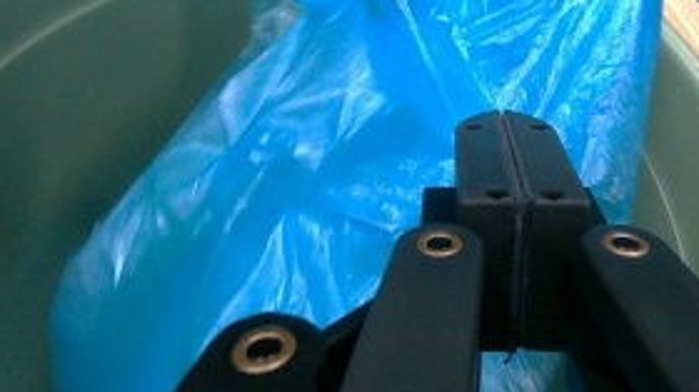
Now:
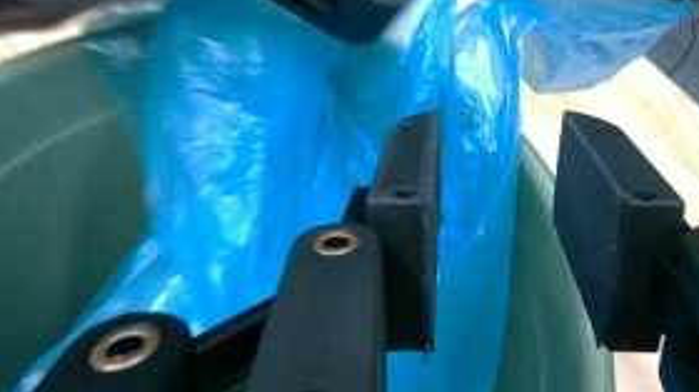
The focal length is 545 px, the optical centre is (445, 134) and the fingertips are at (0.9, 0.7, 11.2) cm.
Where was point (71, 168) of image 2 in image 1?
[181, 11]
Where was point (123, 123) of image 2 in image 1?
out of view
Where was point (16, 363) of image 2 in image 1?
[67, 218]
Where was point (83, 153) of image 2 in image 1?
[197, 1]
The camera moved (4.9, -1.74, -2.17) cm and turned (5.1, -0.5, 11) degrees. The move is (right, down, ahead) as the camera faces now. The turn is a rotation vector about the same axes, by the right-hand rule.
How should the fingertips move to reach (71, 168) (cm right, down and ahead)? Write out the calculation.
In image 1: (181, 11)
Lens distortion: small
Without the rotation = (181, 11) rotated by (-5.1, 0.5, -11) degrees = (176, 112)
Disparity in x = 176 - 71 = 105 px
Pixels from centre = 176 - 445 = -269 px
Depth = (focal length * move right - pixels from centre * move ahead) / disparity = (545 * 4.9 - (-269) * (-2.17)) / 105 = (2670.5 - 583.73) / 105 = 2086.77 / 105 = 19.9 cm
Right of the camera ~ -13.8 cm
Down from the camera ~ 1.3 cm
From the fingertips = (right, down, depth) - fingertips = (-13.8, 1.3, 19.9) - (0.9, 0.7, 11.2) = (-14.7, 0.6, 8.7) cm
Would the fingertips close on that exact spot? no
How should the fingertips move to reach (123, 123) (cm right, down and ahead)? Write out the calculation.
In image 1: out of view, so can't triangulate
Depth by eye ~ 20.2 cm
Right of the camera ~ -12.1 cm
Down from the camera ~ -0.4 cm
From the fingertips = (right, down, depth) - fingertips = (-12.1, -0.4, 20.2) - (0.9, 0.7, 11.2) = (-13.0, -1.1, 9.0) cm
Would the fingertips close on that exact spot? no
